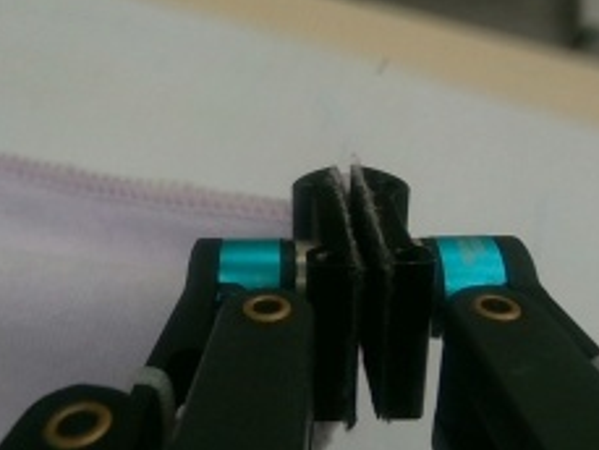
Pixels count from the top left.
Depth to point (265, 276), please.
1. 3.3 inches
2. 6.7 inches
1. 3.3 inches
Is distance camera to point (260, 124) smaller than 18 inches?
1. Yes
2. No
1. Yes
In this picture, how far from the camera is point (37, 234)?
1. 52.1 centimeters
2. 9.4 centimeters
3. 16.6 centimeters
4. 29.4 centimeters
3. 16.6 centimeters
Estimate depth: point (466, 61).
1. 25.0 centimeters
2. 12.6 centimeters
1. 25.0 centimeters
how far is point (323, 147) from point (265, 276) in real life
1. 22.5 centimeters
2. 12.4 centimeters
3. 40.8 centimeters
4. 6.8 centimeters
2. 12.4 centimeters
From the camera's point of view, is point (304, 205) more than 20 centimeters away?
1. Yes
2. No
2. No
